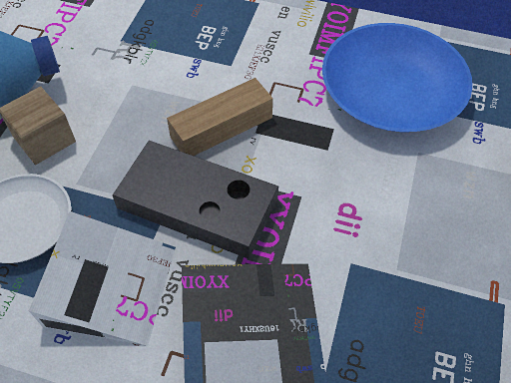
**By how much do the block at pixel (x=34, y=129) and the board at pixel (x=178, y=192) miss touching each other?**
roughly 61 mm

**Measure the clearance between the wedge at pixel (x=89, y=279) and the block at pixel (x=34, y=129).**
roughly 72 mm

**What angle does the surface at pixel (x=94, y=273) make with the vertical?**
roughly 68°

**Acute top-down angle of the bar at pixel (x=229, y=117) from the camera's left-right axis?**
roughly 32°

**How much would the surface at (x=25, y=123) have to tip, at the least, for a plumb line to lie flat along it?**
roughly 90°

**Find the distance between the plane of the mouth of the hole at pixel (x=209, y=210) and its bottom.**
roughly 5 mm

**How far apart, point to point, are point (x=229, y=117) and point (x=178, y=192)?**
roughly 75 mm

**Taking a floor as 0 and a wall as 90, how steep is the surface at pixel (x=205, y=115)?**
roughly 0°

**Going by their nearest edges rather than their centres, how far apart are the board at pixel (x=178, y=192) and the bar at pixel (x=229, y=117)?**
roughly 6 mm

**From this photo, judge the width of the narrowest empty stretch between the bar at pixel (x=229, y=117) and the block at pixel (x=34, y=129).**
roughly 75 mm

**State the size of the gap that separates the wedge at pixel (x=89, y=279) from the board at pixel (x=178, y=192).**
roughly 12 mm

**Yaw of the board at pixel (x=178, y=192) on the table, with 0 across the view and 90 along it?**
roughly 23°

